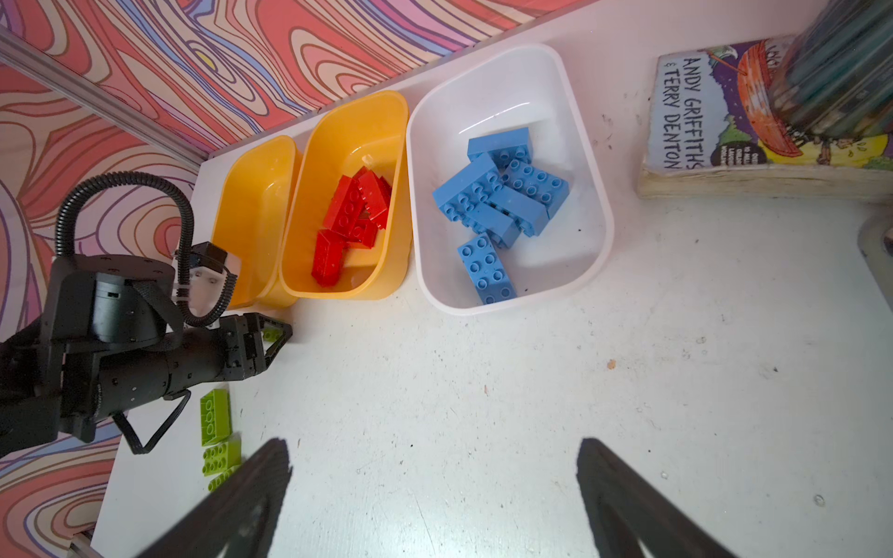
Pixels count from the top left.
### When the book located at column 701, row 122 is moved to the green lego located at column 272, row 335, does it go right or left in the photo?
left

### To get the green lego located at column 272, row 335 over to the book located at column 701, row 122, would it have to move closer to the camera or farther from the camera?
closer

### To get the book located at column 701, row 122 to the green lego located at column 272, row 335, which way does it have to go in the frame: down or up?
down

